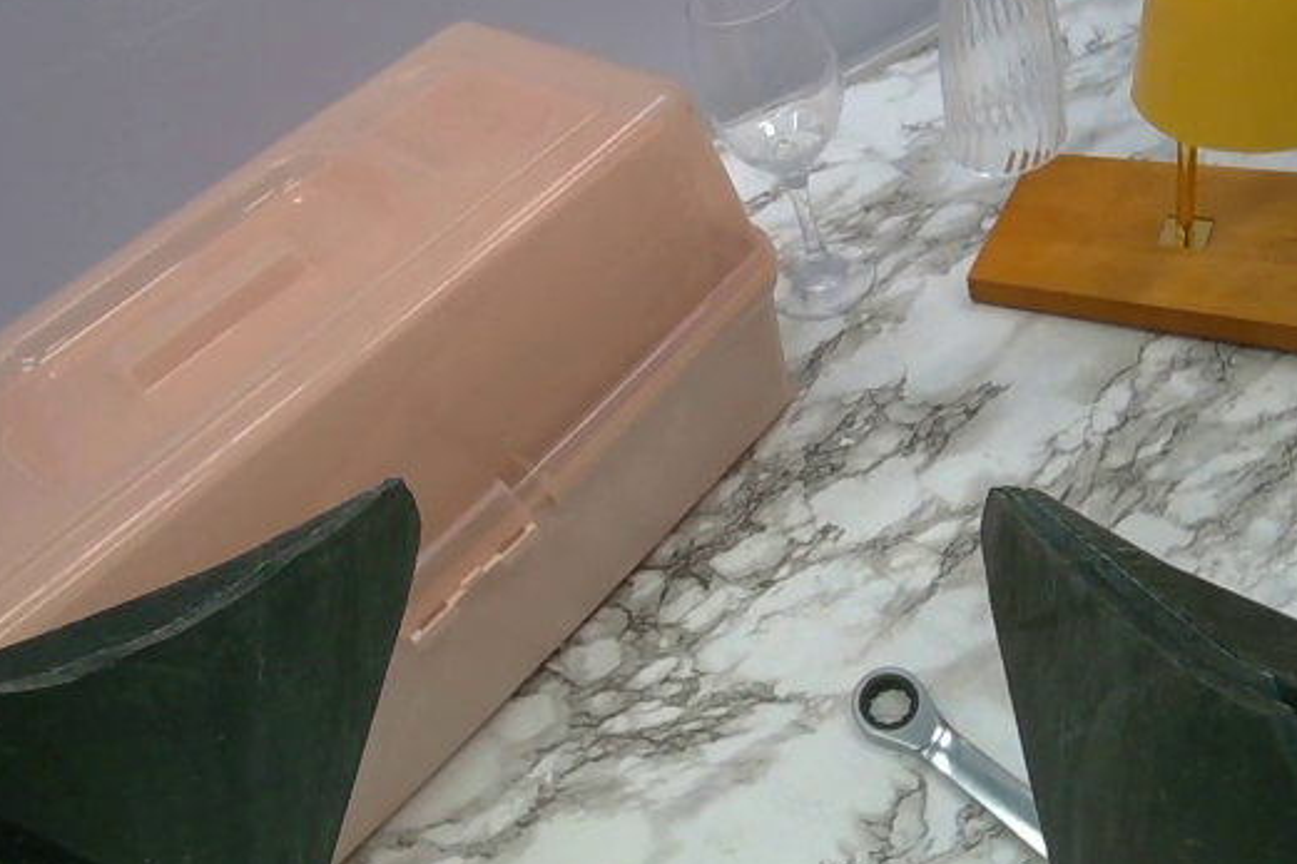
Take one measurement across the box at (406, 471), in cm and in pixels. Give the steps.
True size: about 26.7 cm
Opposite edges: (160, 225), (568, 633)
Size in pixels = sqrt((568 - 160)^2 + (633 - 225)^2) = 577 px
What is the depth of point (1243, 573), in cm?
42.6
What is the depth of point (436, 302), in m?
0.369
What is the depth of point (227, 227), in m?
0.432
